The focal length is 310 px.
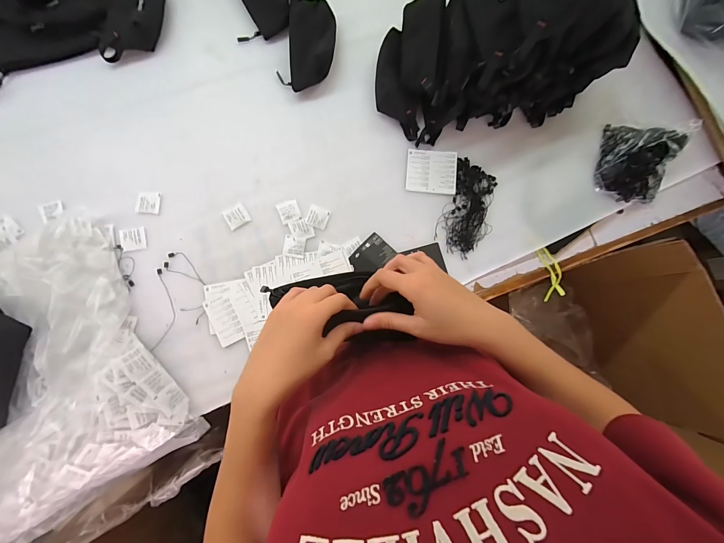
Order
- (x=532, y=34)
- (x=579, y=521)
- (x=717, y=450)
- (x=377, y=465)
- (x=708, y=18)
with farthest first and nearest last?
(x=717, y=450) > (x=708, y=18) > (x=532, y=34) > (x=377, y=465) > (x=579, y=521)

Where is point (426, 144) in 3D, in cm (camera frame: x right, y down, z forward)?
(13.0, -25.7, 62.2)

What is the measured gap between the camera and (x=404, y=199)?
612mm

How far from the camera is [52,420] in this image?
0.46 metres

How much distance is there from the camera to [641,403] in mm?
1020

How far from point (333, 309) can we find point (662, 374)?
1179mm

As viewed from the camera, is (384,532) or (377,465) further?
(377,465)

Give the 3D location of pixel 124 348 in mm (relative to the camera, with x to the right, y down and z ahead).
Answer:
(-394, 128, 510)

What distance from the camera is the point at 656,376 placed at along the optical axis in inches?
37.90

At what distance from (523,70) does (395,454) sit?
23.06 inches

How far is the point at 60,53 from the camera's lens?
625 mm

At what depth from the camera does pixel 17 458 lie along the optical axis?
0.45m

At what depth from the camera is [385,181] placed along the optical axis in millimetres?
618

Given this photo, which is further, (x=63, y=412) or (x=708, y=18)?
(x=708, y=18)

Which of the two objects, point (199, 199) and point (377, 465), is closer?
point (377, 465)

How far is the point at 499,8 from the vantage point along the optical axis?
1.531ft

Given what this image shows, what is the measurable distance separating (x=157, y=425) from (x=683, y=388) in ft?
4.39

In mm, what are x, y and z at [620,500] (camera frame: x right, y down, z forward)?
(142, 125, 169)

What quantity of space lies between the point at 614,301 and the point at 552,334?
9.32 inches

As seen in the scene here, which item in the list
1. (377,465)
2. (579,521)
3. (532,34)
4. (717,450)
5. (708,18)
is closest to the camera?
(579,521)

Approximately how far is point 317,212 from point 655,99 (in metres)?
0.71

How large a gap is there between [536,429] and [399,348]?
6.66 inches

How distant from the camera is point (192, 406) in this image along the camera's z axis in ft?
1.74
